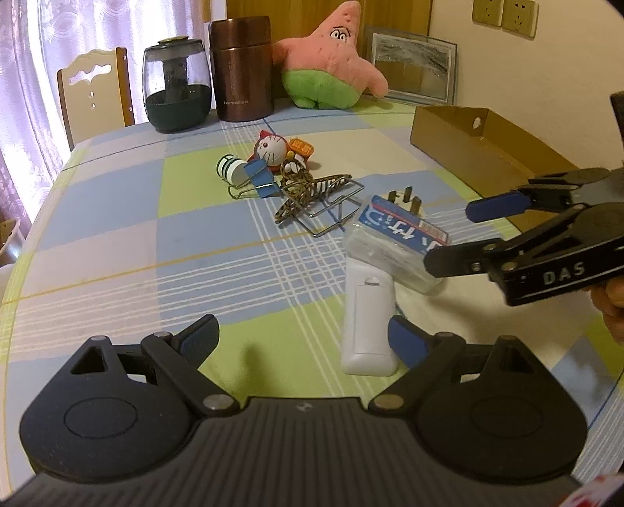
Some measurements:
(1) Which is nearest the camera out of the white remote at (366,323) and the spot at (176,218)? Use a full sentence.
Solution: Comparing the white remote at (366,323) with the spot at (176,218), the nearer to the camera is the white remote at (366,323).
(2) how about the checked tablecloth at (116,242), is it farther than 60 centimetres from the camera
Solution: Nope.
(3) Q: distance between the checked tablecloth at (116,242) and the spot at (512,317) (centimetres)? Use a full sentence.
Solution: The real-world distance between the checked tablecloth at (116,242) and the spot at (512,317) is approximately 38.4 centimetres.
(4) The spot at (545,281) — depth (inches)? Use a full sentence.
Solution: Relative to the camera, the spot at (545,281) sits at a depth of 3.5 inches.
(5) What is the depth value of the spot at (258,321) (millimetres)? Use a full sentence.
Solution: Relative to the camera, the spot at (258,321) sits at a depth of 205 millimetres.
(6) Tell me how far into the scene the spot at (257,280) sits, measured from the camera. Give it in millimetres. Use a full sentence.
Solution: The z-distance from the camera to the spot at (257,280) is 231 millimetres.
